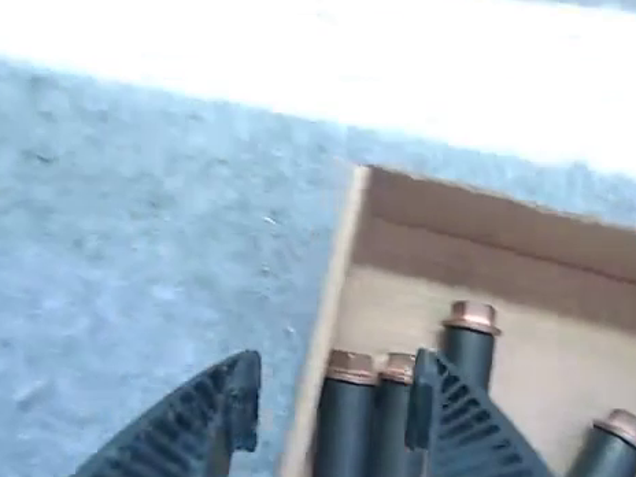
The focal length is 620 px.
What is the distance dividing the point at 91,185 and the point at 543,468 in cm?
19.1

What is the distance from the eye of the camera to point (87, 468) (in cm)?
9.0

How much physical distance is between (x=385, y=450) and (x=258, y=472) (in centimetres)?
4.7

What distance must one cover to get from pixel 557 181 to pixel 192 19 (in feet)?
0.510

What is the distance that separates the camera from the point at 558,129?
9.59 inches

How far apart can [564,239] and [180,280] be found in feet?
0.440

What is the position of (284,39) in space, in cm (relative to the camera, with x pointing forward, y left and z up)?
(24.7, 1.3, 7.9)

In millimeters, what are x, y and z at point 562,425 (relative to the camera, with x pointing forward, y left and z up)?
(219, -87, -66)

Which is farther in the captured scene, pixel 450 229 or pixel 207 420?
pixel 450 229

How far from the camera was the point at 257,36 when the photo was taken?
0.246 m

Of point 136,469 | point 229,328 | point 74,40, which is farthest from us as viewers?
point 74,40

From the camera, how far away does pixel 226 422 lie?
110 millimetres

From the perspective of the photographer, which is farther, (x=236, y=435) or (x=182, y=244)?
(x=182, y=244)

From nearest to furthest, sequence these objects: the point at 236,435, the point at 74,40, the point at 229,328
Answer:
the point at 236,435 → the point at 229,328 → the point at 74,40

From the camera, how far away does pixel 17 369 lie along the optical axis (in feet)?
0.711

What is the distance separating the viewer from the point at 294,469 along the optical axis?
6.47 inches

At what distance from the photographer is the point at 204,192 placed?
0.233 metres

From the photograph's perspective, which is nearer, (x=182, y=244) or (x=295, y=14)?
(x=182, y=244)

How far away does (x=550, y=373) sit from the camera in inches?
8.76

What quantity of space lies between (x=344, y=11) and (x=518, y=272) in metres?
0.123

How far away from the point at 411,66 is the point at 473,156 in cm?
4.4

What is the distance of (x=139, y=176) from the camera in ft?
0.765

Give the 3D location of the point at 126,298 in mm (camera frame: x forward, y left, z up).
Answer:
(223, 70, -22)
